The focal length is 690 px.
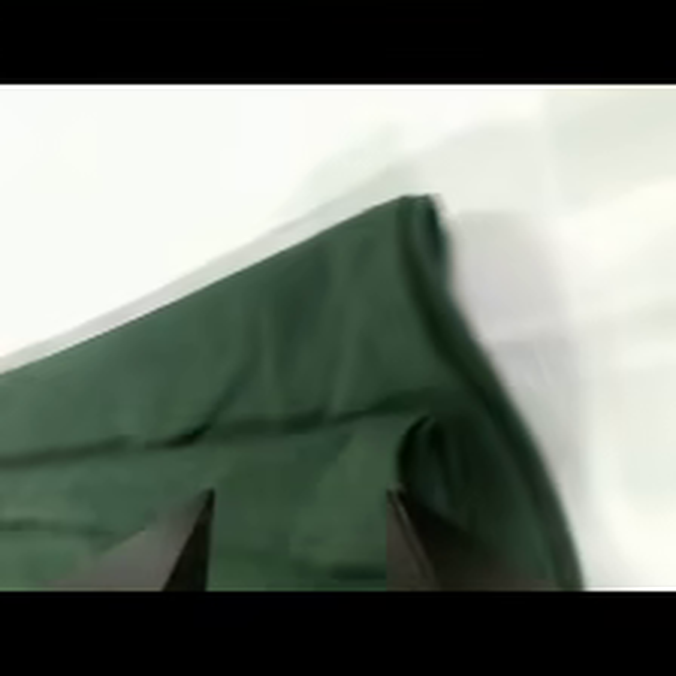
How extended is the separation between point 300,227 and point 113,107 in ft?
0.394

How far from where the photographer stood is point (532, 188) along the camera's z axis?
0.586 feet

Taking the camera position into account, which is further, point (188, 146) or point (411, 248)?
point (188, 146)

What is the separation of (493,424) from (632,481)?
0.038 meters

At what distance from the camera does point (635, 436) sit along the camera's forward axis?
169 mm

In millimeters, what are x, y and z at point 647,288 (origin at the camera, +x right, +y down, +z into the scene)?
(83, -21, 163)

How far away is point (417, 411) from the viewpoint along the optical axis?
0.688 ft

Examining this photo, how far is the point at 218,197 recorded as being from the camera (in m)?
0.261

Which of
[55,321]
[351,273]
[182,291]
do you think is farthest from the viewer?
[55,321]

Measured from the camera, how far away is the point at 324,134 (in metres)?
0.221

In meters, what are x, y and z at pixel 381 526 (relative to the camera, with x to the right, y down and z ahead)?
(0.028, 0.048, 0.219)

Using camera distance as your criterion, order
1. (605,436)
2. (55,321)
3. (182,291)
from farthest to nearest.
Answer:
1. (55,321)
2. (182,291)
3. (605,436)

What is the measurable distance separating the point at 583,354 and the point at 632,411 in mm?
18

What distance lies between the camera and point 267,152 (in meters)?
0.240

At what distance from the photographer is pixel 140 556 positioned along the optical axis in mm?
146

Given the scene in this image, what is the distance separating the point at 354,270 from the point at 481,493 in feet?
0.258

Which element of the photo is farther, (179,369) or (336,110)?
(179,369)

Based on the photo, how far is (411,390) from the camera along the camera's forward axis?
0.688 ft

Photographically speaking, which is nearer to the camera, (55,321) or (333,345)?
(333,345)

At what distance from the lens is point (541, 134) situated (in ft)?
0.576

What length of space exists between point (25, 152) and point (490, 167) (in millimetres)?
263

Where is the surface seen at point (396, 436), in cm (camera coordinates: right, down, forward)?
(3.2, 1.9, 21.3)

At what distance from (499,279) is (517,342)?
0.059ft
